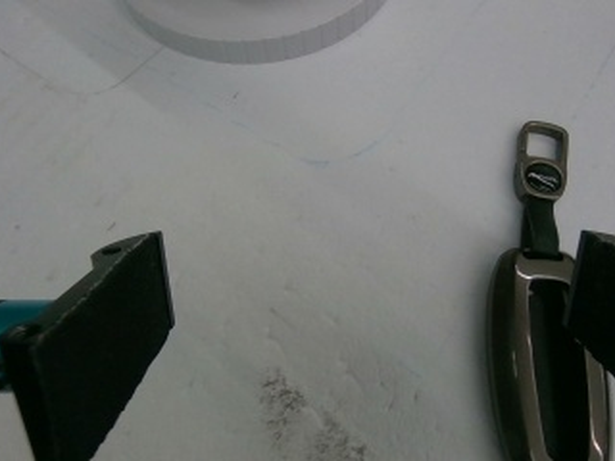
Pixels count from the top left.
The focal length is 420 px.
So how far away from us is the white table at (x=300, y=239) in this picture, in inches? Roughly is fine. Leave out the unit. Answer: 7
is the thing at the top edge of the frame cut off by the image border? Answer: Yes, only its lower part shows.
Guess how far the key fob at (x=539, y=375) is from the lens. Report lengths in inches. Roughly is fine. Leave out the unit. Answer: 6
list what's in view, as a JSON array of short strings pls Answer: ["key fob with strap and metal ring tag", "white round object with ridged edge", "black gripper fingers", "teal object at left edge", "white work surface"]
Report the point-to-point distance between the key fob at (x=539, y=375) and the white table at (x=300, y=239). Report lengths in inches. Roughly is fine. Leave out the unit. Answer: 4
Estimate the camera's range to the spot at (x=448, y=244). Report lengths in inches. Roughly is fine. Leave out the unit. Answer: 7
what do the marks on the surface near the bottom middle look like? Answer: They're a patch of dark, speckled smudges on the pale surface.
